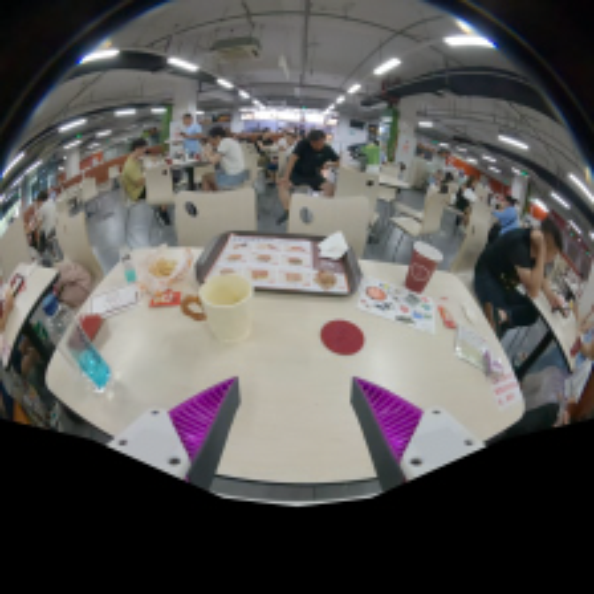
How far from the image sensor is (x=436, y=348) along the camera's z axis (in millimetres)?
444

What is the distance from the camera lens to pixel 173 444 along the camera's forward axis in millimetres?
66

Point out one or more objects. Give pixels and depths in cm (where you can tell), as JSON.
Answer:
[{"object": "red cup", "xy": [422, 266], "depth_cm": 53.5}, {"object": "round red disc", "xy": [343, 338], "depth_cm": 45.3}, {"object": "patterned tray", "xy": [274, 261], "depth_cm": 62.9}, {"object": "pale table", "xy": [287, 372], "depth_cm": 38.3}, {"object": "small bottle", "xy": [94, 354]}, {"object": "clear cup", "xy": [229, 300]}]

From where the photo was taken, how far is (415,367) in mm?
405

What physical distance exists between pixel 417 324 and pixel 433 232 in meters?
1.799

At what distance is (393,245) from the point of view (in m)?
2.803

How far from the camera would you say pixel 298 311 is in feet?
1.636

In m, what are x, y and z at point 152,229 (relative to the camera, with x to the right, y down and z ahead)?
(-1.896, -0.862, 2.482)

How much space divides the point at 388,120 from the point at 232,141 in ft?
17.356

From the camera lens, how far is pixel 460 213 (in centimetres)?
320.6

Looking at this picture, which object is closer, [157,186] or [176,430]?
[176,430]

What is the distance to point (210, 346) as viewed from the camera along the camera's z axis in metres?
0.407

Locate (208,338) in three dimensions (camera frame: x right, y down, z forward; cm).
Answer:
(-17.5, 8.2, 42.0)

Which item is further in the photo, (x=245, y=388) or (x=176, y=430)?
(x=245, y=388)

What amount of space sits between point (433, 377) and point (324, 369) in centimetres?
22.6

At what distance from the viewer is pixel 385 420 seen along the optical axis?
0.309 ft

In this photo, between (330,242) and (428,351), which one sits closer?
(428,351)

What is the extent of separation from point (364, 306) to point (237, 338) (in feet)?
0.982
